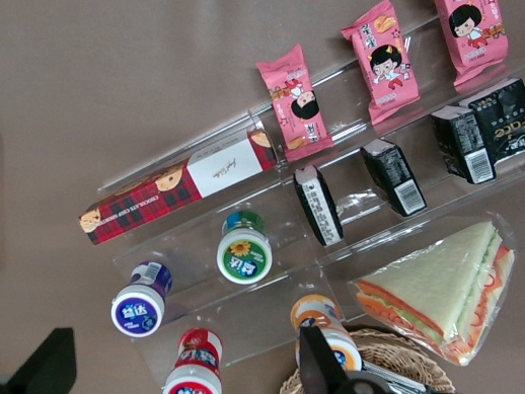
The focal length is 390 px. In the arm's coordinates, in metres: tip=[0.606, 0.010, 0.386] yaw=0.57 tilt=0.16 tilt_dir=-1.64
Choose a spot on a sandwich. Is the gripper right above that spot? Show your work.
Sandwich: pixel (438, 288)
Going straight down, the gripper lands at: (231, 180)
Error right in the image: about 0.180 m
Error up in the image: about -0.071 m
Image right, in the arm's axes = (cos(yaw), sin(yaw)) = (cos(0.57), sin(0.57)) = (0.842, 0.540)
Image up, in the arm's axes = (-sin(yaw), cos(yaw)) = (-0.540, 0.842)
Move = error right * image right + error up * image up = 0.180 * (0.842, 0.540) + (-0.071) * (-0.540, 0.842) = (0.190, 0.037) m
New position = tip + move = (0.606, 0.010) + (0.190, 0.037) = (0.796, 0.047) m
Distance to move = sqrt(0.190^2 + 0.037^2) = 0.194 m
Lined up (within 0.02 m)? 0.194 >= 0.02, so no
